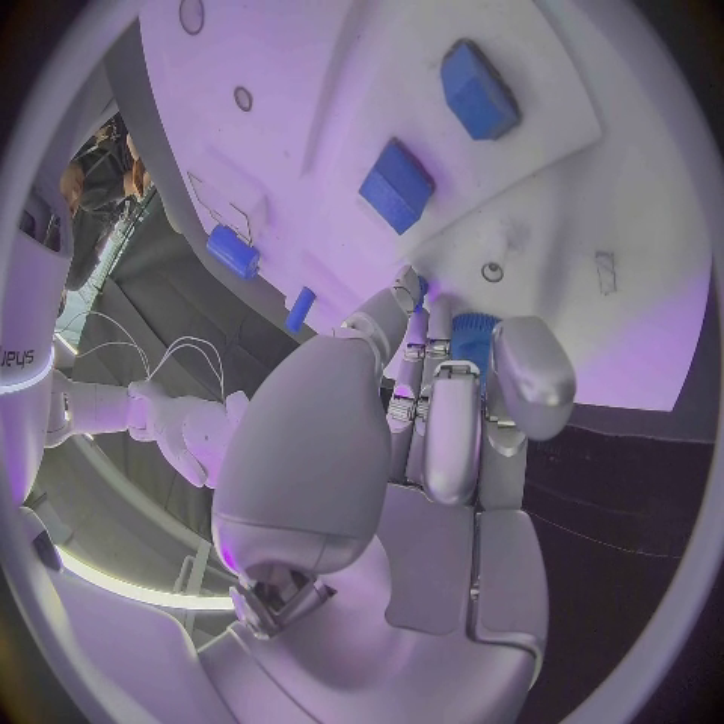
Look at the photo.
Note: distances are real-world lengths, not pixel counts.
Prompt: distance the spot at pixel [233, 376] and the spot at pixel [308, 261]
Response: Estimated: 109.3 centimeters.

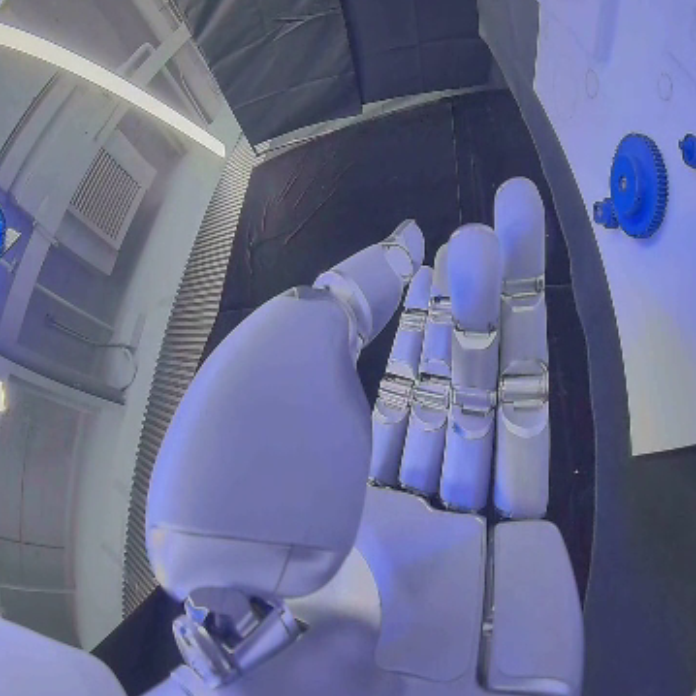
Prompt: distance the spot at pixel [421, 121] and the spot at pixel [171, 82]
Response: Estimated: 261.0 centimeters.

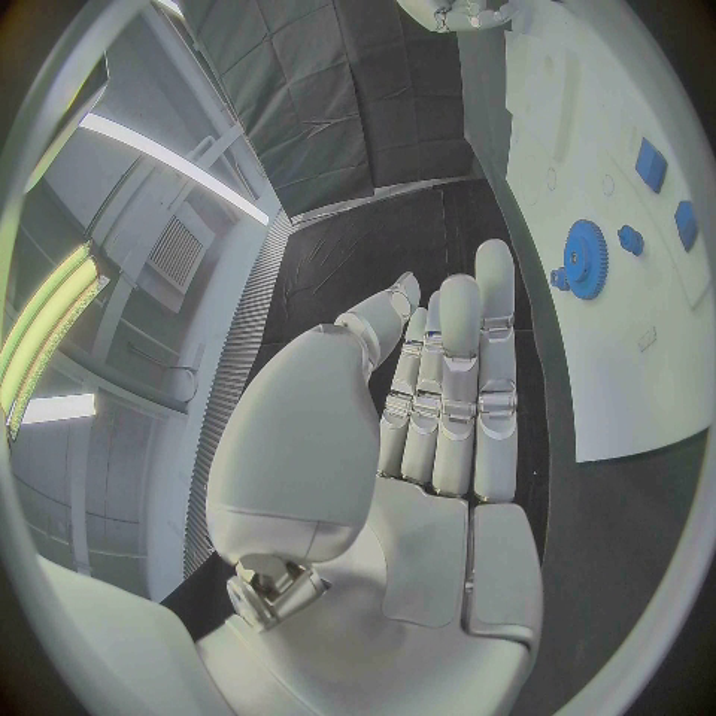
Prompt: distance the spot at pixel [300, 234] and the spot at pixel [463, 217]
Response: Estimated: 109.7 centimeters.

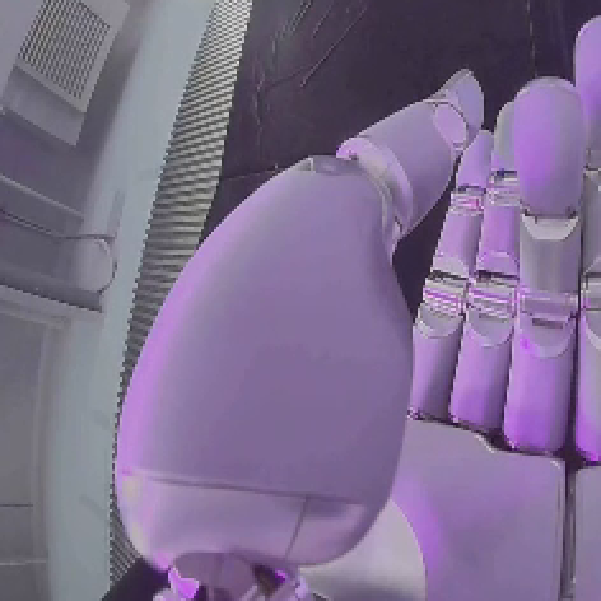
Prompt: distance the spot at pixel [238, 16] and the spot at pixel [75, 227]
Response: Estimated: 135.4 centimeters.

